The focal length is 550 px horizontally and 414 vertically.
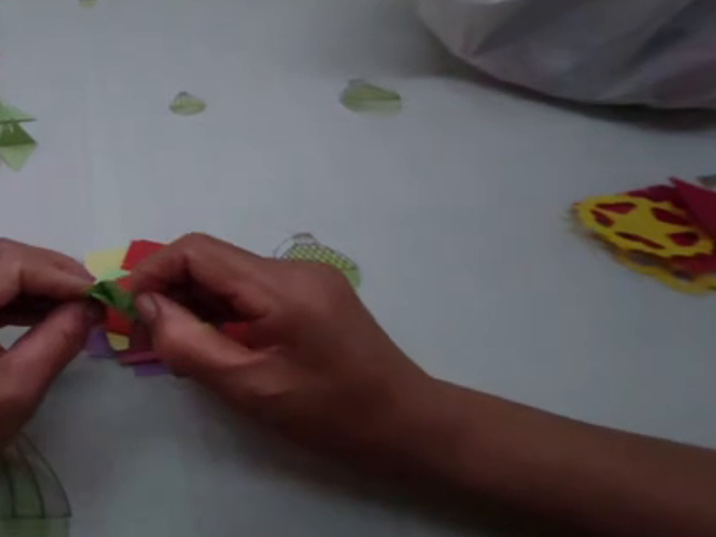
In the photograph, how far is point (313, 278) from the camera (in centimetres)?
20.4

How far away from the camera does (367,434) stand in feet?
0.698

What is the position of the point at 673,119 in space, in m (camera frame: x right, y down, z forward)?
(0.199, -0.141, 0.496)

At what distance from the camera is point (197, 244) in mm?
200

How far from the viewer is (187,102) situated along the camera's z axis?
0.397m

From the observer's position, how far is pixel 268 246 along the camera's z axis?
0.340 m

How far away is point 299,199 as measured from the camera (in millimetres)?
369

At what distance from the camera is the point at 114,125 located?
36.4 centimetres

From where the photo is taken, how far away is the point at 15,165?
31.2 cm

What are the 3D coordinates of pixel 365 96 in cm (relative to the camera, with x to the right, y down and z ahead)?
(1.4, -16.9, 44.5)

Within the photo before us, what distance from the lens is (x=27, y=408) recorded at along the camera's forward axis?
0.183 m
